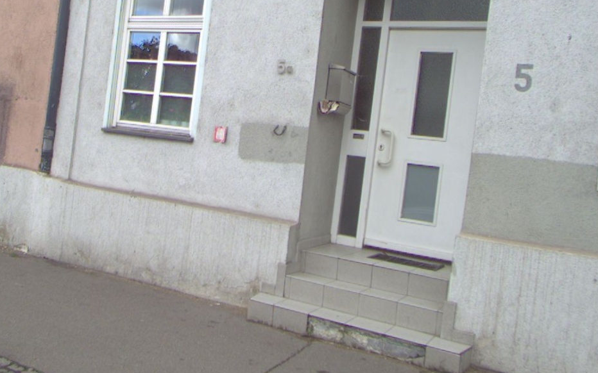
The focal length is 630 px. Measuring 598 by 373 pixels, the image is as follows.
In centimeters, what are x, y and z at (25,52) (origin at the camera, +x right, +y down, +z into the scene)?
(-315, -150, 691)

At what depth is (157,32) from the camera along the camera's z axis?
647cm

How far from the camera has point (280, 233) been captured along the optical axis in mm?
5590

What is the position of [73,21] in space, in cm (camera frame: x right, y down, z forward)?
(-252, -179, 677)

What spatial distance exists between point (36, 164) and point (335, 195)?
11.0 ft

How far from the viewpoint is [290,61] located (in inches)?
227

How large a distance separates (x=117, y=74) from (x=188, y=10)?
3.32 feet

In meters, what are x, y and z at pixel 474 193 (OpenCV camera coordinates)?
(1.32, 0.05, 5.15)

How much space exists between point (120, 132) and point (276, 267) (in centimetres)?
221

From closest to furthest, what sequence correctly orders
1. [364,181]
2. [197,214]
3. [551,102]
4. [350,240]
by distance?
[551,102] < [197,214] < [350,240] < [364,181]

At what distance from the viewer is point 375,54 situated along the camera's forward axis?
765 cm

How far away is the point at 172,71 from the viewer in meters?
6.67

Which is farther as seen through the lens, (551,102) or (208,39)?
(208,39)

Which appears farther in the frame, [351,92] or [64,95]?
[64,95]

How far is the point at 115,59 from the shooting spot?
21.6 feet

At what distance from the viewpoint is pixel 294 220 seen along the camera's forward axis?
5.73 meters

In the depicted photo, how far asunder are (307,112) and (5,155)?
12.3 ft

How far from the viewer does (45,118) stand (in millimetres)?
6800

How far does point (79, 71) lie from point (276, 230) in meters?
2.98

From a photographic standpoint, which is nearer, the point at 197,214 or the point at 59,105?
the point at 197,214

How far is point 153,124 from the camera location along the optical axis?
21.2 ft

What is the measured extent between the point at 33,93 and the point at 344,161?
3572 millimetres

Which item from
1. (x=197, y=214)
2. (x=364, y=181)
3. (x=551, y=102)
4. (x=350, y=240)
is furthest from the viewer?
(x=364, y=181)
